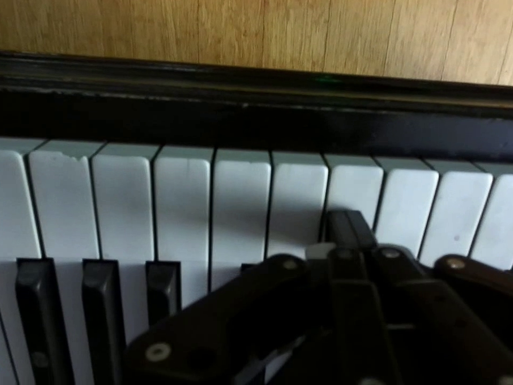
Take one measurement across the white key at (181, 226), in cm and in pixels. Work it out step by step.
Actual size ≈ 2.2 cm
Edge pixels: (156, 225), (209, 228)
Size in the image = √((209 - 156)² + (228 - 225)²) = 53 px
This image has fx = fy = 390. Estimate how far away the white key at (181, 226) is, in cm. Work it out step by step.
Distance = focal length × actual size / size in the image = 390 × 2.2 / 53 = 16.2 cm
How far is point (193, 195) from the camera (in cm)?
16.0
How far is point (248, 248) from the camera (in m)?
0.171
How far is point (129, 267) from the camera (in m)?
0.171
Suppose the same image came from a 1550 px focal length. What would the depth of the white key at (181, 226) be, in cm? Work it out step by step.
Distance = focal length × actual size / size in the image = 1550 × 2.2 / 53 = 64.3 cm
